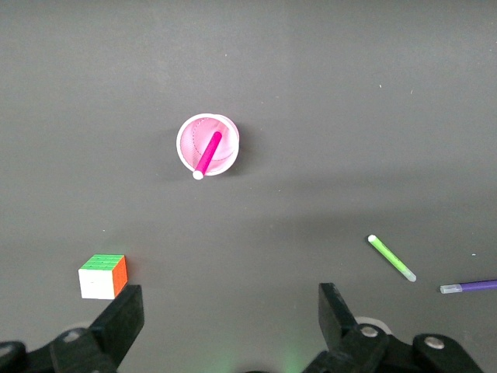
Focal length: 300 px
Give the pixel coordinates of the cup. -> <224, 137>
